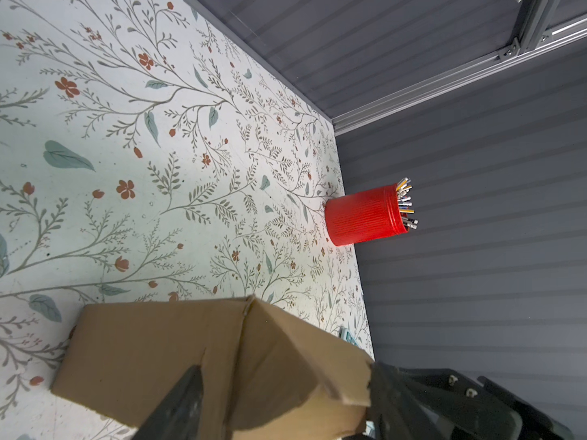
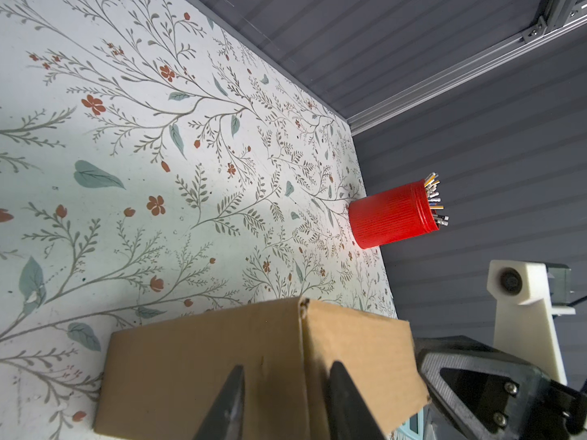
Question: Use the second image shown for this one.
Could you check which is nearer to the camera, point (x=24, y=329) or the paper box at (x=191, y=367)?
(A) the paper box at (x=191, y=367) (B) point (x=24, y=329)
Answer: A

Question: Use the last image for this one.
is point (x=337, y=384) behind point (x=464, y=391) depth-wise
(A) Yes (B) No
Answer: B

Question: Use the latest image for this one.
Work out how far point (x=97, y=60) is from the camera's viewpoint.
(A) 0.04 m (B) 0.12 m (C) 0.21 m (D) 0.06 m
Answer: C

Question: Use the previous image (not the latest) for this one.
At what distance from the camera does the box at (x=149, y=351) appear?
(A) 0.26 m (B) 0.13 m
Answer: B

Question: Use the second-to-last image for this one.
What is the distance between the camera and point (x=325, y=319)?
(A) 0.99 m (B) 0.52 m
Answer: B

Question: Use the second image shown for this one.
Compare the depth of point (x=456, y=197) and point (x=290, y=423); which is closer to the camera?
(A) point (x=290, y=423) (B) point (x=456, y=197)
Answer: A

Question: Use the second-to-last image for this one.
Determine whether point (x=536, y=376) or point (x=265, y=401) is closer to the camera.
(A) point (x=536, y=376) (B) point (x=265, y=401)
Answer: B

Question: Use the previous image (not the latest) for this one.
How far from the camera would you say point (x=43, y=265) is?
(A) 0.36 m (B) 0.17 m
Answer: B

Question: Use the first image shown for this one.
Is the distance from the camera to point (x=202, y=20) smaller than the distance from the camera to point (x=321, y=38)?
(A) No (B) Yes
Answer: B

